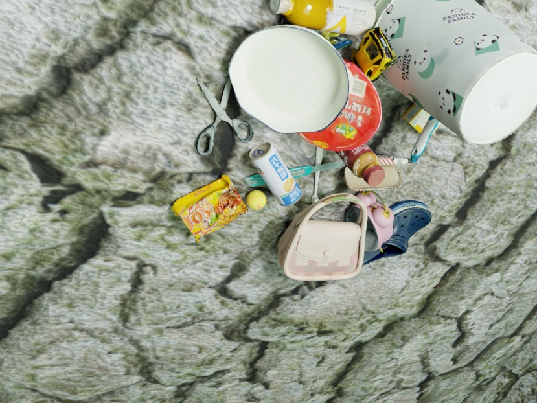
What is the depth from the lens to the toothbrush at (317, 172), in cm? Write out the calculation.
Edges: (320, 147), (313, 202)
Real size across the line of sight ≈ 12.0 cm
Size in the image = √((320 - 313)² + (202 - 147)²) = 55 px
Focal length ≈ 590 px
Depth = focal length · real size / size in the image = 590 · 12.0 / 55 = 128.7 cm
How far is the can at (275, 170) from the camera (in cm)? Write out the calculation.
Edges: (256, 145), (293, 203)
Real size across the line of sight ≈ 13.7 cm
Size in the image = √((293 - 256)² + (203 - 145)²) = 69 px
Depth = focal length · real size / size in the image = 590 · 13.7 / 69 = 117.1 cm
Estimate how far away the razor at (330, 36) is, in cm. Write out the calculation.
Edges: (297, 24), (341, 49)
Real size across the line of sight ≈ 9.0 cm
Size in the image = √((341 - 297)² + (49 - 24)²) = 51 px
Depth = focal length · real size / size in the image = 590 · 9.0 / 51 = 104.1 cm
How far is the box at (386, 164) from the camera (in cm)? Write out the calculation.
Edges: (344, 168), (408, 163)
Real size across the line of sight ≈ 14.4 cm
Size in the image = √((408 - 344)² + (168 - 163)²) = 64 px
Depth = focal length · real size / size in the image = 590 · 14.4 / 64 = 132.8 cm
